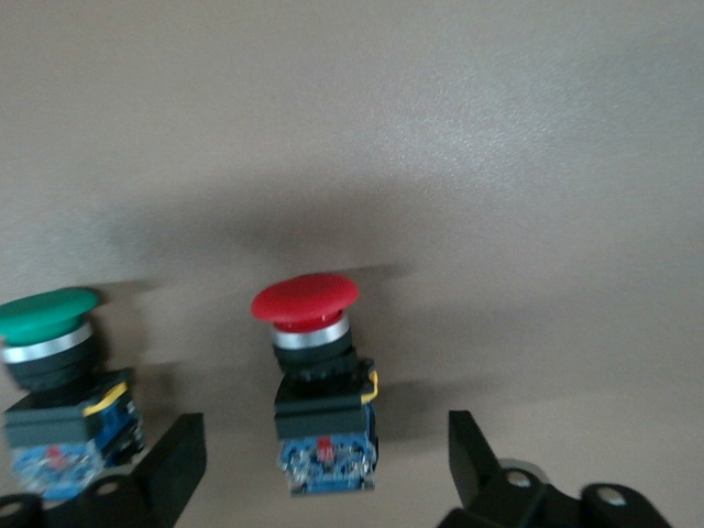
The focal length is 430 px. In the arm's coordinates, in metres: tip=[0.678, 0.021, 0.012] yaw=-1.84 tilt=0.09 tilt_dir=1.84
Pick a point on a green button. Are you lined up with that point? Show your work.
Green button: at (55, 375)
Spot straight below the gripper: (326, 420)
Offset right in the image ~ -0.101 m
Offset up in the image ~ 0.021 m
Image right, in the arm's axes = (cos(yaw), sin(yaw)) = (cos(-1.84), sin(-1.84)) = (-0.266, -0.964)
Image up, in the arm's axes = (-sin(yaw), cos(yaw)) = (0.964, -0.266)
Move = offset right * image right + offset up * image up = -0.101 * (-0.266, -0.964) + 0.021 * (0.964, -0.266) = (0.047, 0.092) m
New position = tip + move = (0.678, 0.021) + (0.047, 0.092) = (0.725, 0.113) m
Length of the move = sqrt(0.047**2 + 0.092**2) = 0.103 m
Lined up (within 0.02 m)? 0.103 >= 0.02, so no
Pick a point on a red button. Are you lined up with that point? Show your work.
Red button: at (317, 380)
Spot straight below the gripper: (326, 420)
Offset right in the image ~ -0.002 m
Offset up in the image ~ 0.019 m
Image right, in the arm's axes = (cos(yaw), sin(yaw)) = (cos(-1.84), sin(-1.84)) = (-0.266, -0.964)
Image up, in the arm's axes = (-sin(yaw), cos(yaw)) = (0.964, -0.266)
Move = offset right * image right + offset up * image up = -0.002 * (-0.266, -0.964) + 0.019 * (0.964, -0.266) = (0.019, -0.003) m
New position = tip + move = (0.678, 0.021) + (0.019, -0.003) = (0.697, 0.018) m
Length of the move = sqrt(0.019**2 + (-0.003)**2) = 0.019 m
Lined up (within 0.02 m)? 0.019 < 0.02, so yes
